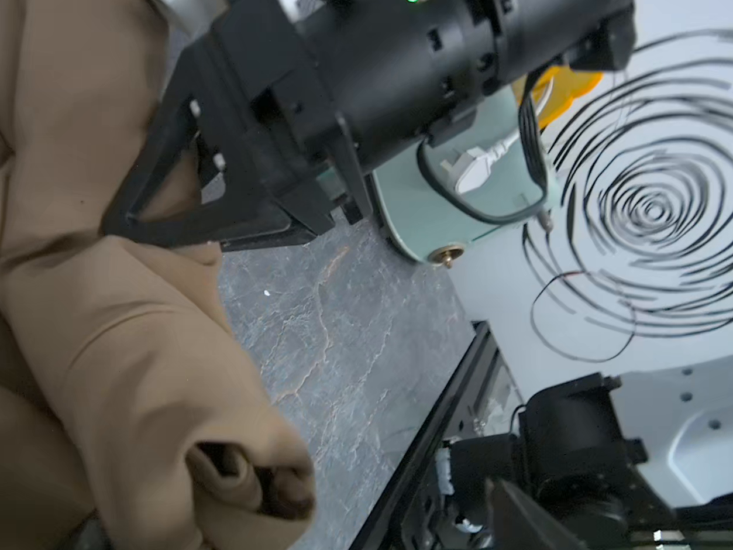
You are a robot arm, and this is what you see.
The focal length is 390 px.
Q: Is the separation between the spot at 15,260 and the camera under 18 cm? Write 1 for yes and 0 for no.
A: 1
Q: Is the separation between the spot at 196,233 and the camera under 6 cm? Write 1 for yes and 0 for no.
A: 0
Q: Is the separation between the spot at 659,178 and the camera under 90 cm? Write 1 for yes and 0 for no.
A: 1
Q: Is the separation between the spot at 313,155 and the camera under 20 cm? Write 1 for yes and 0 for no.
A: 1
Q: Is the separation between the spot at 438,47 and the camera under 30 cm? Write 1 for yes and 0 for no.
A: 1
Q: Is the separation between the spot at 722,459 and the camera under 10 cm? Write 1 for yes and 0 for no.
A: 0
